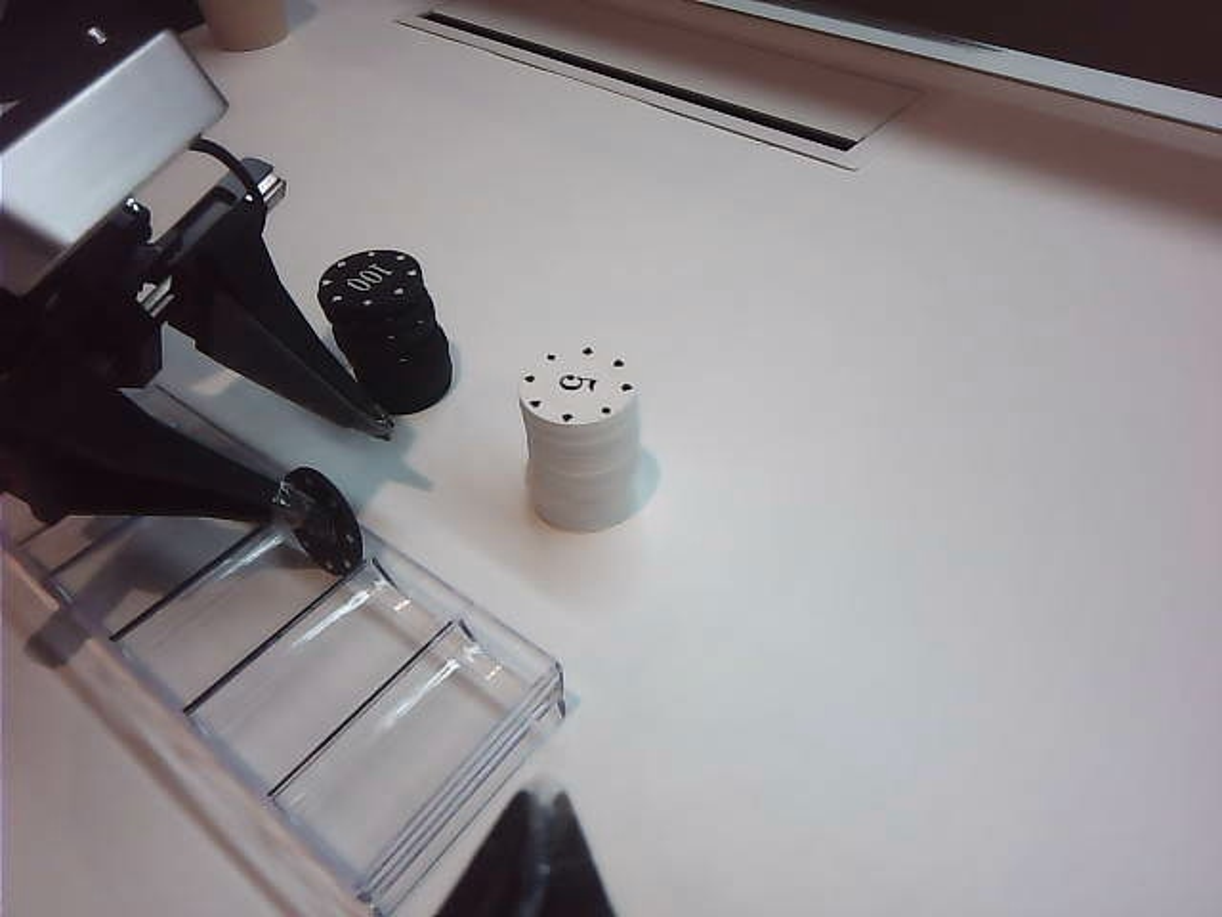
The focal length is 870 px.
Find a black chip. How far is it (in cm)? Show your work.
Pixel: (323, 522)
Opposite edges: (296, 468), (348, 572)
Apparent span = √((348 − 296)² + (572 − 468)²) = 116 px
Real span ≈ 3.8 cm
Depth = focal length × real span ÷ apparent span = 870 × 3.8 ÷ 116 = 28.5 cm
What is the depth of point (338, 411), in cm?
29.7
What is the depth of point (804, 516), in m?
0.308
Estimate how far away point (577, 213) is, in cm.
46.2
